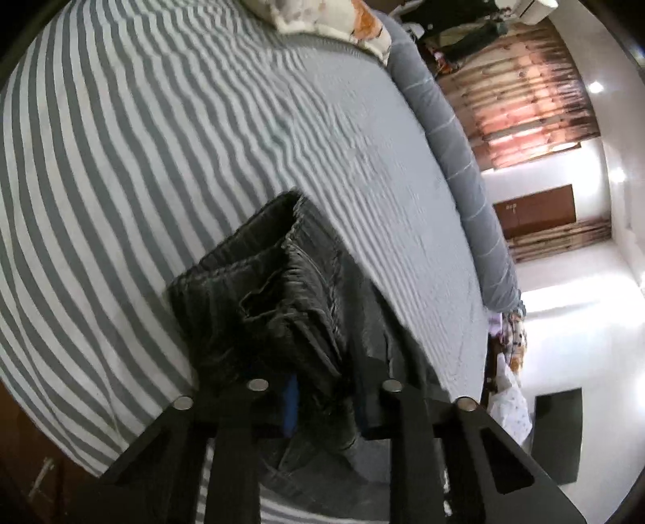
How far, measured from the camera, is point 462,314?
0.681 m

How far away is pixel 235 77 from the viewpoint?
0.584 ft

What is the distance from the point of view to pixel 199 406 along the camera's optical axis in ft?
0.205

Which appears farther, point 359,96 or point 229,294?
point 359,96

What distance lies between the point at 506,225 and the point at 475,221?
308.9 cm

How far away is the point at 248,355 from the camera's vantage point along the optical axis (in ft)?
0.442

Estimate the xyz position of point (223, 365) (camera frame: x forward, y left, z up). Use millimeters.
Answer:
(129, 58, -54)

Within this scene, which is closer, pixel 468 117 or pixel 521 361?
pixel 521 361

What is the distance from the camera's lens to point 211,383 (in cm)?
12.8

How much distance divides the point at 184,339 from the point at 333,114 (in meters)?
0.323

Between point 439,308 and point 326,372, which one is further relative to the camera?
point 439,308

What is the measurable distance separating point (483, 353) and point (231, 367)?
1290 mm

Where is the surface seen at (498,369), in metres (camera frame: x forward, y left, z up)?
(1.671, -1.531, -0.856)

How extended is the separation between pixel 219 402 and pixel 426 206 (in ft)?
1.888

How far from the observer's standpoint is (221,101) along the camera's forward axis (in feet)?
0.543

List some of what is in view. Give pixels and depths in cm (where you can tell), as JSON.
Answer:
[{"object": "dark mat", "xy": [561, 435]}, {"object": "brown cabinet", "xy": [536, 210]}, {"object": "wood-slat wall panel", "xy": [523, 105]}, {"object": "striped bedsheet", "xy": [121, 182], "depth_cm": 10.6}, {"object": "long grey bolster", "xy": [456, 161], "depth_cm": 78.9}]

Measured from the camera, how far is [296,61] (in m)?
0.257

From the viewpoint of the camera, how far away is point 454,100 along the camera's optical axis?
230.3 centimetres
